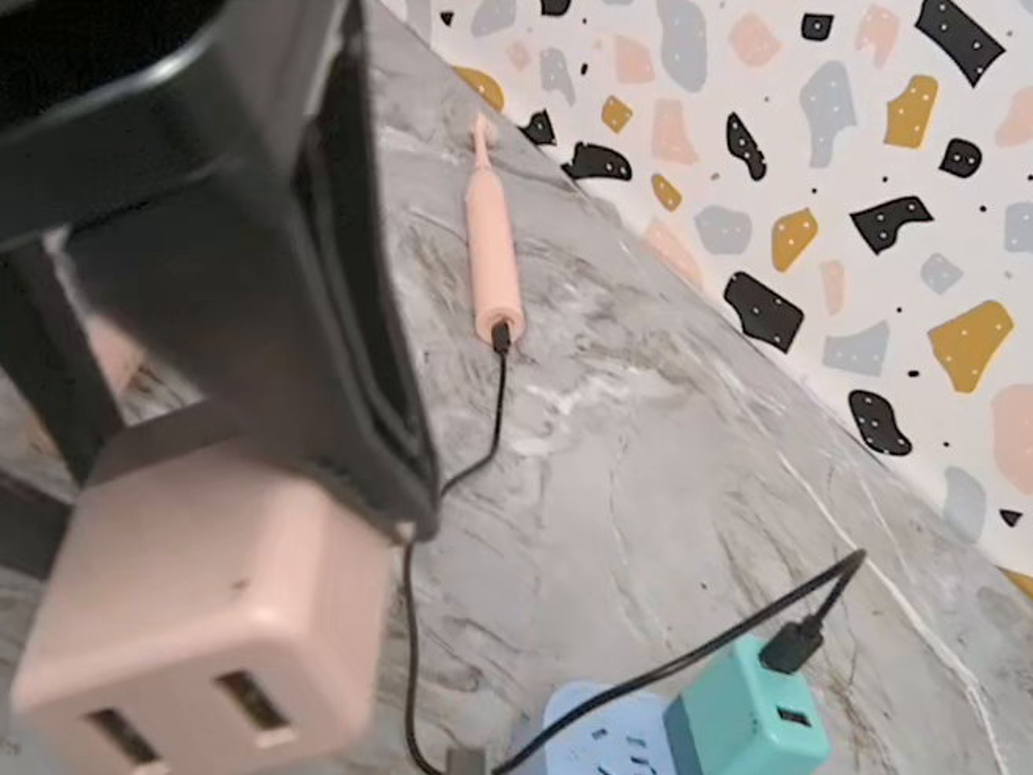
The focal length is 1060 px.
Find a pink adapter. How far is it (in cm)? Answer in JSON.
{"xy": [213, 610], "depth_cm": 12.0}
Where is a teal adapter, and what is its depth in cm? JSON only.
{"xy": [748, 741], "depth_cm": 32.3}
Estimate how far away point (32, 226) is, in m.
0.09
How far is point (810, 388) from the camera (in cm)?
70.2
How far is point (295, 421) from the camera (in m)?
0.12
